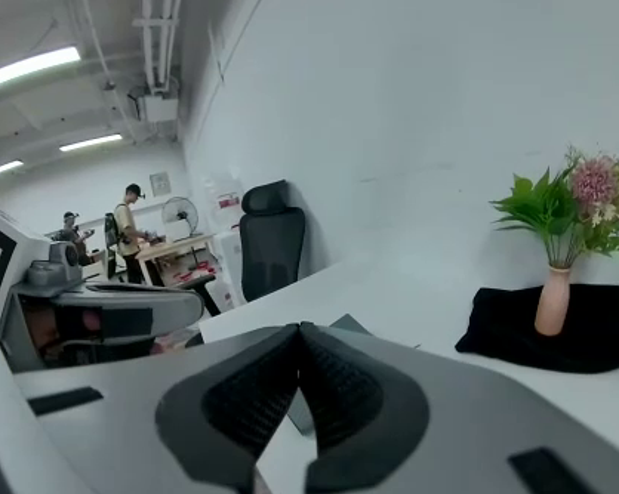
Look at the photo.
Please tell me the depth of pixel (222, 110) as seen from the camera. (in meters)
1.584 m

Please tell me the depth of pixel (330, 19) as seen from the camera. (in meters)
0.529 m

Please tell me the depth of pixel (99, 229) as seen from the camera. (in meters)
3.580 m

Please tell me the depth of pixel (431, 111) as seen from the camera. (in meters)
0.444 m

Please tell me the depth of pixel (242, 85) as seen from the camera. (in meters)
1.182 m

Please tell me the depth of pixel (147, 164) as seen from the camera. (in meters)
3.860 m

